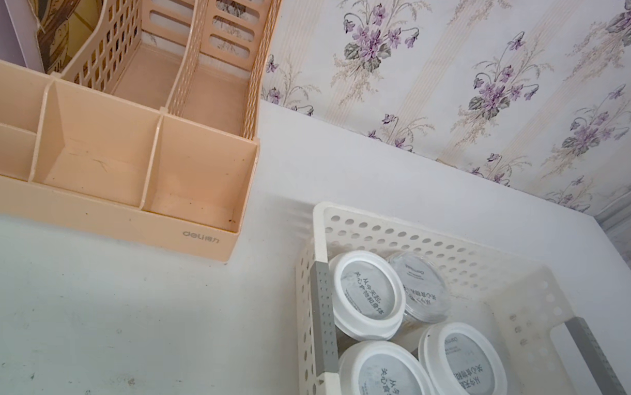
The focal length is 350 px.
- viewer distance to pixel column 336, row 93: 577 millimetres
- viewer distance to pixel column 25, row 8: 252 millimetres
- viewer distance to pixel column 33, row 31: 263 millimetres
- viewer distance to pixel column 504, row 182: 738 millimetres
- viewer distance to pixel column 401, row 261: 337 millimetres
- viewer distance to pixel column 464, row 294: 430 millimetres
